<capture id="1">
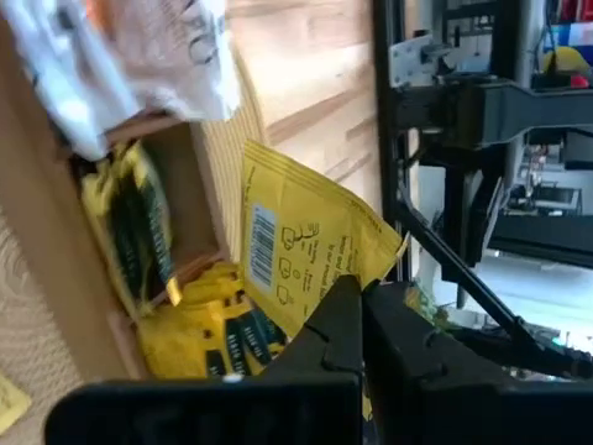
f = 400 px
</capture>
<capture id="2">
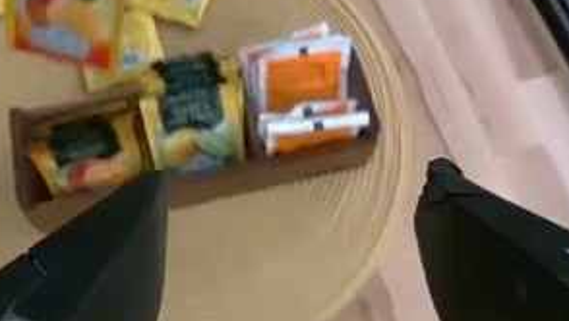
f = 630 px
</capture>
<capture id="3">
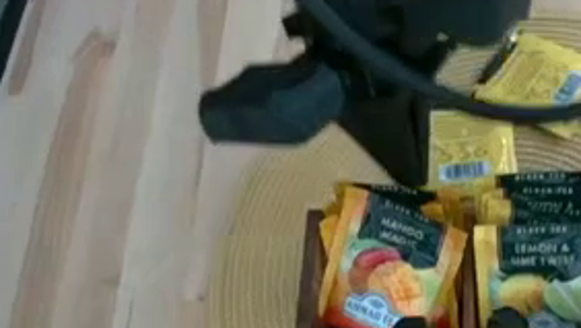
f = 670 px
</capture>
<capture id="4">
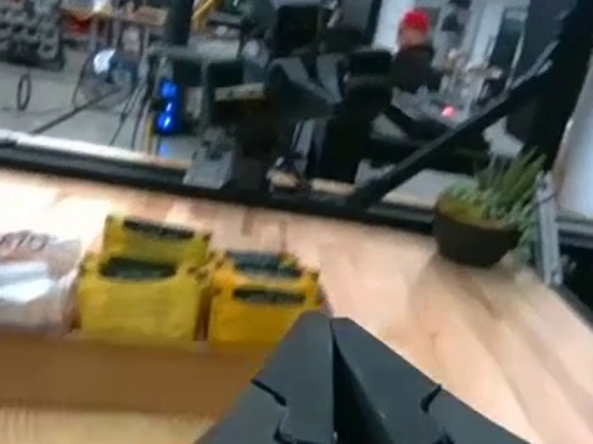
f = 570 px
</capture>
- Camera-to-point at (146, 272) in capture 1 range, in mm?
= 173
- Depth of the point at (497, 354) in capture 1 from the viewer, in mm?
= 574
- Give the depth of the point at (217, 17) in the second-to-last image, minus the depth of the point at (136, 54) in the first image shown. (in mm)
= 375
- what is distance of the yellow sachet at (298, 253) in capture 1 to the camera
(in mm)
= 116
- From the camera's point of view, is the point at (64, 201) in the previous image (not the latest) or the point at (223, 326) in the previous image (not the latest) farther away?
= point at (64, 201) in the previous image (not the latest)
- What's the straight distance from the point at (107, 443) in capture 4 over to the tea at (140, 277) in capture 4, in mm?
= 103
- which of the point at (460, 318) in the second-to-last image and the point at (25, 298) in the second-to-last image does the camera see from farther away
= point at (25, 298) in the second-to-last image
